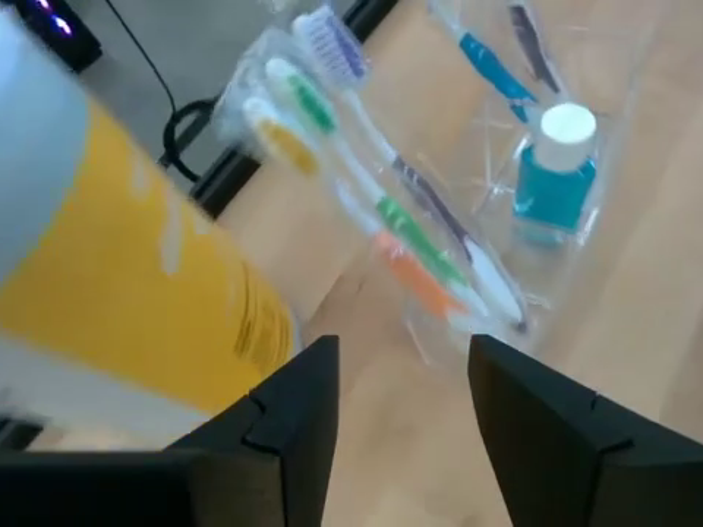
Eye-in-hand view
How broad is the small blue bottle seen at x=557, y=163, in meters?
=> I'd say 0.035 m.
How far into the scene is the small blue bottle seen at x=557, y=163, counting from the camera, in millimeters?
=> About 208 mm.
